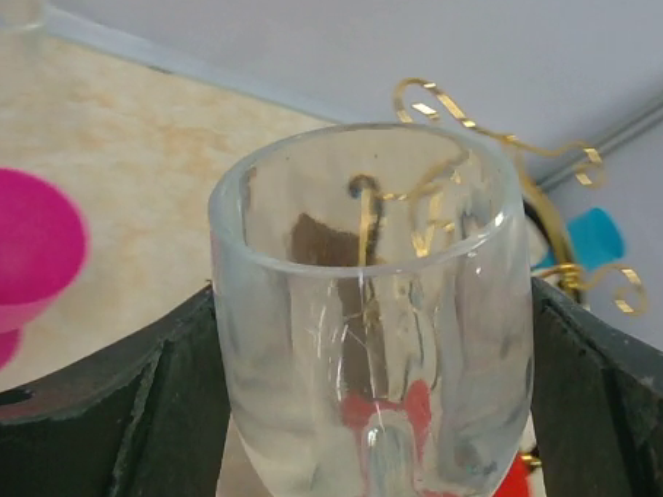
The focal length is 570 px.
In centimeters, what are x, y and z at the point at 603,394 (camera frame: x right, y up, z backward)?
(4.3, -2.3, -8.8)

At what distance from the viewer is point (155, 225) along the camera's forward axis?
0.561 meters

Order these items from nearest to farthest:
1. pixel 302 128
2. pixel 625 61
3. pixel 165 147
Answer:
pixel 165 147 → pixel 302 128 → pixel 625 61

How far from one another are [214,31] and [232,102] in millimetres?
84

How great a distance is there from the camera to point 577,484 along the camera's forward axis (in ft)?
0.332

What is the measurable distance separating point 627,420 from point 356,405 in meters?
0.043

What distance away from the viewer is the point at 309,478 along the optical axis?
10.8cm

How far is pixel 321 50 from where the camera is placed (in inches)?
27.40

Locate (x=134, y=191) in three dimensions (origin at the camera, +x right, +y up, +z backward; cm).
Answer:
(-18.9, 5.6, -56.4)

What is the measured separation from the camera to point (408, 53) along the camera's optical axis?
28.41 inches

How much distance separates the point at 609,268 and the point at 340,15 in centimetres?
64.3

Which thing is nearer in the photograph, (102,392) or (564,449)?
(102,392)

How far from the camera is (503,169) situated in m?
0.110

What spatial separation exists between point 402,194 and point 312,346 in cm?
5.5

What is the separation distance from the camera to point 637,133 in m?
0.929

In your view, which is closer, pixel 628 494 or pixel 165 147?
pixel 628 494

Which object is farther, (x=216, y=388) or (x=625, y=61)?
(x=625, y=61)

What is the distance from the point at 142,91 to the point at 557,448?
602mm

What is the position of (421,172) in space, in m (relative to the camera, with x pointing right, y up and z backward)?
(0.021, 0.018, -0.132)

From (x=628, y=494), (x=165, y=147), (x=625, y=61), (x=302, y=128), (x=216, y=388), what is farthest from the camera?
(x=625, y=61)

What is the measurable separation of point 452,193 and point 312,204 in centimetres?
3.6

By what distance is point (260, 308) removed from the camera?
100mm

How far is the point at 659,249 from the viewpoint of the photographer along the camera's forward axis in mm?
888
